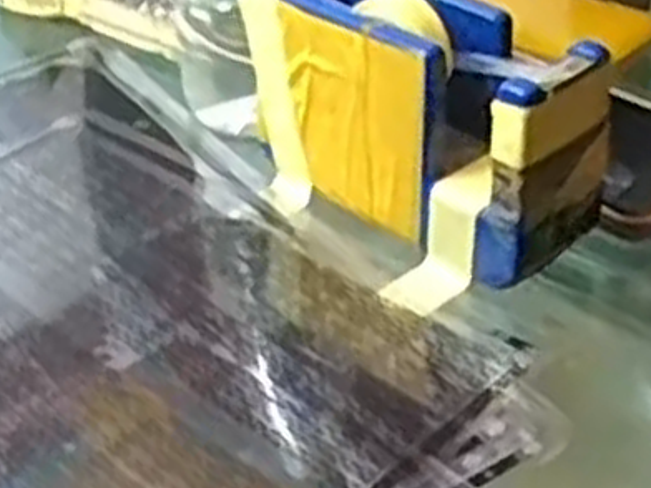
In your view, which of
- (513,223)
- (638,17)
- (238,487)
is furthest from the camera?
(638,17)

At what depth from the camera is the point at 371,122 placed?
0.433 metres

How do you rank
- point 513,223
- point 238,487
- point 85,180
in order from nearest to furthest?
point 238,487, point 513,223, point 85,180

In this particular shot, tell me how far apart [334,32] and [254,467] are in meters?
0.160

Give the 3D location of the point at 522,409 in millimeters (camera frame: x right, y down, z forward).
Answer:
(59, 50, 373)

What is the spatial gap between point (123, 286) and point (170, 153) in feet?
0.309

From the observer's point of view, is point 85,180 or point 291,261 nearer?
point 291,261

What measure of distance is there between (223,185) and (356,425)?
15.3 cm

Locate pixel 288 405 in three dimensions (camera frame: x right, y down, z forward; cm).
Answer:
(-1.2, 5.1, 37.8)

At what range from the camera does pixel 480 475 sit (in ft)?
1.159

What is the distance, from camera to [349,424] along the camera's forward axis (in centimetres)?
37.0

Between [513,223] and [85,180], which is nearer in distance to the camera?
[513,223]

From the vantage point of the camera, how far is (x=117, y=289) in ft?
1.412

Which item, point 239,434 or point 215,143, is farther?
point 215,143

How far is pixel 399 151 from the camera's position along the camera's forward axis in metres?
0.428

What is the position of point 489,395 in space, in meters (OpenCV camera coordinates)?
(0.050, 0.047, 0.377)

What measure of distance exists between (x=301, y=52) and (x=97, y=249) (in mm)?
107

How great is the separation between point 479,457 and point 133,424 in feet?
0.347

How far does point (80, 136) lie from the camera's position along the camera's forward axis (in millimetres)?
520

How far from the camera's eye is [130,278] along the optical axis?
1.430 ft

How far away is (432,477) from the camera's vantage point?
1.158ft

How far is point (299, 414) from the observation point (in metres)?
0.374
